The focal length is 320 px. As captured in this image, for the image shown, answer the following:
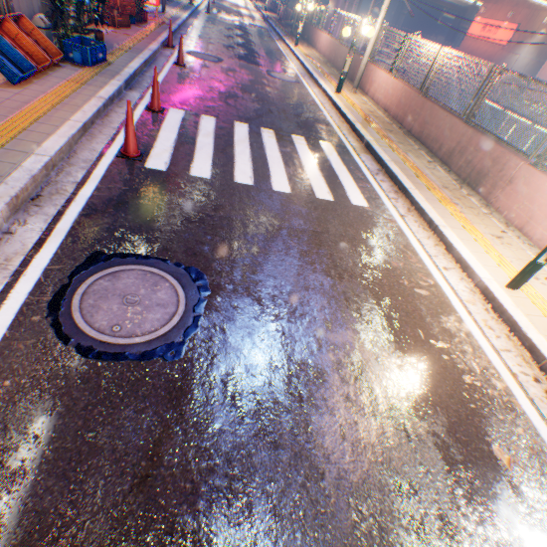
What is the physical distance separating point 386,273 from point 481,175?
4.72 m

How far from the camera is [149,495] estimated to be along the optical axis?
205 cm

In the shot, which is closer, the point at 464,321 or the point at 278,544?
the point at 278,544

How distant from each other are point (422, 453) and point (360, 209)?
425 cm

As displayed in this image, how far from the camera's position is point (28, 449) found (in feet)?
6.75

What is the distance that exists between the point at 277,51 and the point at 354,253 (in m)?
18.8

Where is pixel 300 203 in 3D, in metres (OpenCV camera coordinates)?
(0.47, -1.22, 5.59)

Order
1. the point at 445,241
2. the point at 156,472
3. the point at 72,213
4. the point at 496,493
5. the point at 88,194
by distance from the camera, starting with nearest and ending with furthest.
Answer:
the point at 156,472, the point at 496,493, the point at 72,213, the point at 88,194, the point at 445,241

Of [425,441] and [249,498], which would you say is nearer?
[249,498]

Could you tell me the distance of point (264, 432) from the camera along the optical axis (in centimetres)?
255

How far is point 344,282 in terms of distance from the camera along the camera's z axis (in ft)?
13.9

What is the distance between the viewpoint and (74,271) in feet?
10.6

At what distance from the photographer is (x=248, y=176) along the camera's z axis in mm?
5849

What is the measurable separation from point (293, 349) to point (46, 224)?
317 centimetres

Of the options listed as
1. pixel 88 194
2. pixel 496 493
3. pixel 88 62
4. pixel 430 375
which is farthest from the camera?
pixel 88 62

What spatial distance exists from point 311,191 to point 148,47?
29.4 ft

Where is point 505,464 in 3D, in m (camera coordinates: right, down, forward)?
(2.08, 1.71, 2.89)

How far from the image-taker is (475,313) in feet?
14.6

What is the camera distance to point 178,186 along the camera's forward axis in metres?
4.99

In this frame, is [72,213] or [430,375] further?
[72,213]

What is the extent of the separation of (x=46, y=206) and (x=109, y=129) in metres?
2.70

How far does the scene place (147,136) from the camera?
603 centimetres

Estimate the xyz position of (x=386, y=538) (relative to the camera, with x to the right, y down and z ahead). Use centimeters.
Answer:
(79, 186, 223)
